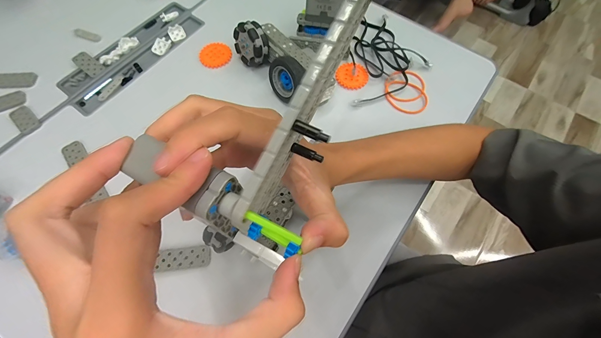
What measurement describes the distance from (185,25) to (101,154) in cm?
43.7

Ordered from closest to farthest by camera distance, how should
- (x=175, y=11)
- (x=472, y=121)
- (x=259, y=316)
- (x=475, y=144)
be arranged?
(x=259, y=316) < (x=475, y=144) < (x=175, y=11) < (x=472, y=121)

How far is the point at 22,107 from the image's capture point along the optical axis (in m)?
0.400

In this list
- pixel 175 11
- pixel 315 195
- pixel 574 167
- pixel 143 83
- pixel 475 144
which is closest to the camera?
pixel 315 195

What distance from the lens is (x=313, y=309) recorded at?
1.002ft

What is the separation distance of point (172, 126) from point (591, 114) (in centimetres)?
156.7

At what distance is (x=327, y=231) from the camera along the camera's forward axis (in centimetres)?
15.2

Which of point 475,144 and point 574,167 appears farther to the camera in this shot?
point 475,144

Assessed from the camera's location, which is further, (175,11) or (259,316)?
(175,11)

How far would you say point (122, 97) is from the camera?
417 millimetres

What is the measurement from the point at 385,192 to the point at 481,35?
51.62 inches

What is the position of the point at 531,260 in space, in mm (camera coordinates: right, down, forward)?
(203, 80, 236)

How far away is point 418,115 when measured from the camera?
40.3 centimetres

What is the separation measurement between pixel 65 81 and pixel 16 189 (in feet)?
0.584

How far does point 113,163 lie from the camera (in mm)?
133

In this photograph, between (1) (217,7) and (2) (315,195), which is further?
(1) (217,7)

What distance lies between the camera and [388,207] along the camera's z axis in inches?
13.78

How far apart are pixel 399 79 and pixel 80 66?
503 millimetres

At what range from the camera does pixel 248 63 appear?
42.8 centimetres

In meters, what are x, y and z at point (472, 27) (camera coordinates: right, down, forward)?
(0.799, -0.656, 1.235)

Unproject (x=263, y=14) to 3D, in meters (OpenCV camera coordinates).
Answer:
(-0.063, -0.266, 0.468)

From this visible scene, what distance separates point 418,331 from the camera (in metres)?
0.350

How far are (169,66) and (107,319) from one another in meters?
0.424
